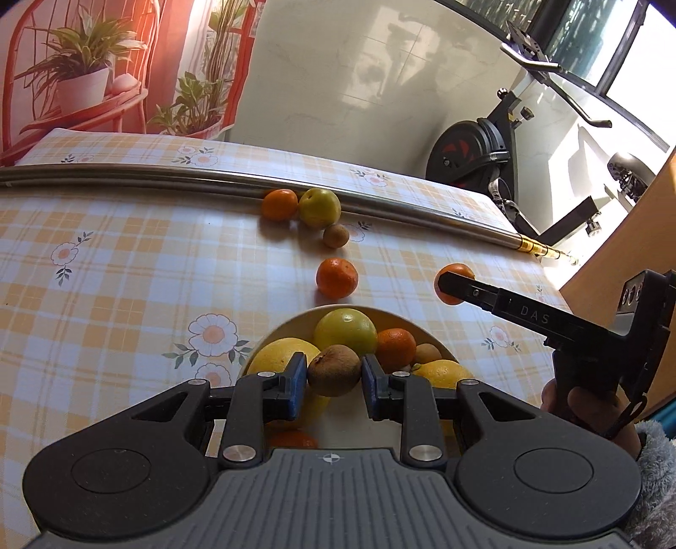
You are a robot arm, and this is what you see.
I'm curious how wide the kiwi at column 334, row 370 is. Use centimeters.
2.6 centimeters.
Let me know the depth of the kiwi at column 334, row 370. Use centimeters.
13.6 centimeters.
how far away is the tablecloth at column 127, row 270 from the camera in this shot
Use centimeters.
23.8 centimeters.
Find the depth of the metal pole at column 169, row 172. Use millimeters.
304 millimeters.
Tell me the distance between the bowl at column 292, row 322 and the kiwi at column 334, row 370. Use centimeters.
10.0 centimeters.
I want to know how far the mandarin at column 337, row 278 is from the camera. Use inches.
11.0 inches.
